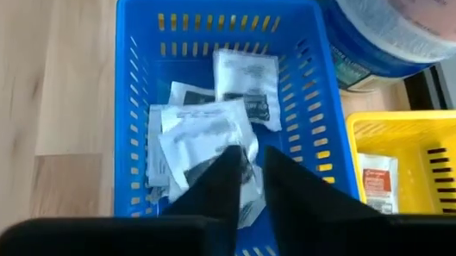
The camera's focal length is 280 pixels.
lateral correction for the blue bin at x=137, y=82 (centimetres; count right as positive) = -6
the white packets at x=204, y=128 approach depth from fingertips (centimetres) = 5
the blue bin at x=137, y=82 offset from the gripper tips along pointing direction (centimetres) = 5
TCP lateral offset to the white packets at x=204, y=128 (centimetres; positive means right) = -2
